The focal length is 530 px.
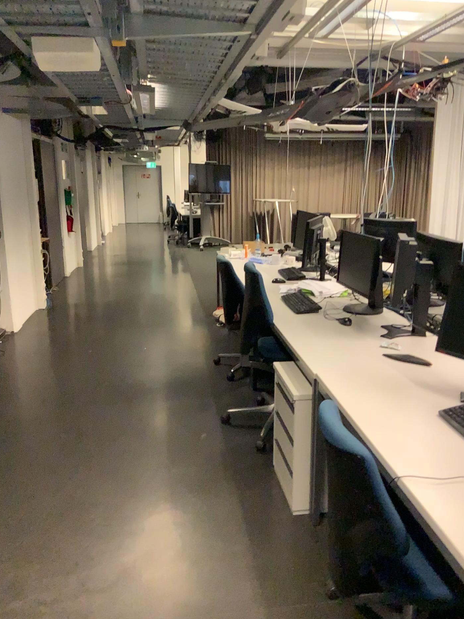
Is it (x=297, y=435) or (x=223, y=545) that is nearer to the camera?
(x=223, y=545)

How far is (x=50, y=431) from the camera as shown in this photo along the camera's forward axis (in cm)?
329

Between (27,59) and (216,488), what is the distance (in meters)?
2.18

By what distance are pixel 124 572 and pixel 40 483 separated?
2.76ft

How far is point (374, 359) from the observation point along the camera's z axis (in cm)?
242

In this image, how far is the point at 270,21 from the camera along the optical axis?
79.4 inches

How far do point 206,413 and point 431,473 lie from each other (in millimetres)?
2197

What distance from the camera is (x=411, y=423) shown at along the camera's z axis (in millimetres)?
1797

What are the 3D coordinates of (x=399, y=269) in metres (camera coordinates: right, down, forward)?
(0.93, -0.22, 2.91)

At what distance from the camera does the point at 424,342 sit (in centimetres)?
266

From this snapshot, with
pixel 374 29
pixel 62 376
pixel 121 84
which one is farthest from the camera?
pixel 62 376

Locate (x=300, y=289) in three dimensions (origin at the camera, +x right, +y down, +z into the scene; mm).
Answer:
(509, -146, 3916)

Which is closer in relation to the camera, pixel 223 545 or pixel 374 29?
pixel 223 545

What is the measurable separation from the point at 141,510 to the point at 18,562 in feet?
1.87

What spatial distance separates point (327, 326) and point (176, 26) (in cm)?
168

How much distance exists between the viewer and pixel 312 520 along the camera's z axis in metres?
2.46

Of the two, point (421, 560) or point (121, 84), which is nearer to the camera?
point (421, 560)

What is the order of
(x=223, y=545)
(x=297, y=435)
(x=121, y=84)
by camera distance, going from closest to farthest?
(x=223, y=545) < (x=297, y=435) < (x=121, y=84)

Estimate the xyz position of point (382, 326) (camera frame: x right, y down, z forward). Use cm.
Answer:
(84, 10, 293)

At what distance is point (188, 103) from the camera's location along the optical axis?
12.7 feet

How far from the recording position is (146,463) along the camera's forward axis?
292 cm

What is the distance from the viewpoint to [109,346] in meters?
4.94

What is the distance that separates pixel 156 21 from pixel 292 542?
7.27ft
